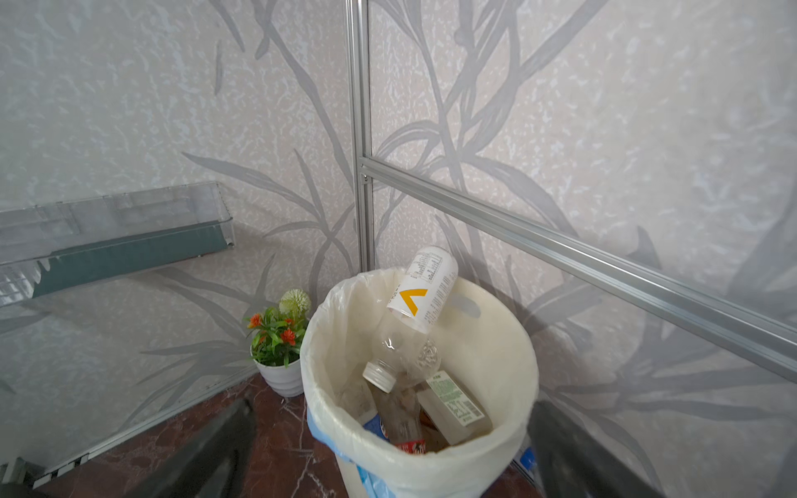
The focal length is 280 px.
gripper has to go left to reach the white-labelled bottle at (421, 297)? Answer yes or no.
no

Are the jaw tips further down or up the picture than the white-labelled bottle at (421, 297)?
down

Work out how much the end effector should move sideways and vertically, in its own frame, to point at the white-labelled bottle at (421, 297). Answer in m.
right 0.046; down 0.129

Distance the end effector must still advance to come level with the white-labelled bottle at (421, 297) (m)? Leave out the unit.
0.240

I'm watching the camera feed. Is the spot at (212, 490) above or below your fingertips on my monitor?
below

